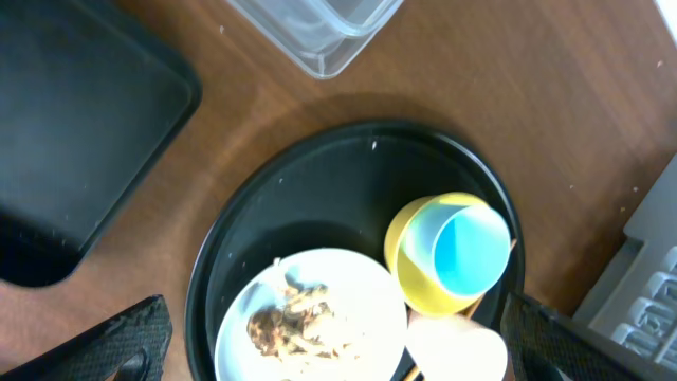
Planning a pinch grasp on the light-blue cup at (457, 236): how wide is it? 8.7 centimetres
